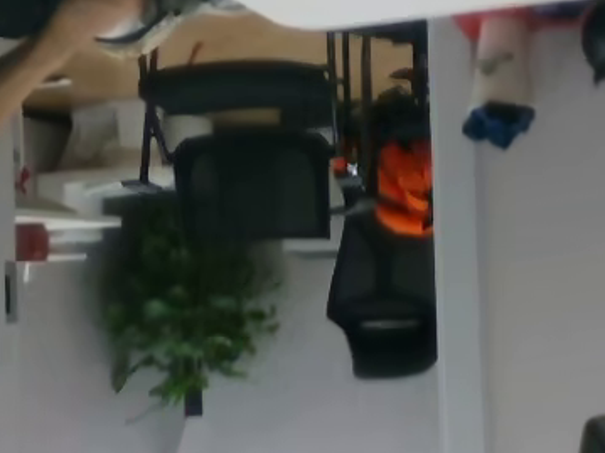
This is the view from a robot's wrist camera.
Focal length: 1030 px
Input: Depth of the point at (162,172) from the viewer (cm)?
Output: Close to 325.8 cm.
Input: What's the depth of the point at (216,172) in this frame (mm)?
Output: Its depth is about 2847 mm.
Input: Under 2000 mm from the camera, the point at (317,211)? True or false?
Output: false
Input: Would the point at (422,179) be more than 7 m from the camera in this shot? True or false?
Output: false
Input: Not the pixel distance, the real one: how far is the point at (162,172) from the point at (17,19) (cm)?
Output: Roughly 219.0 cm in a straight line.
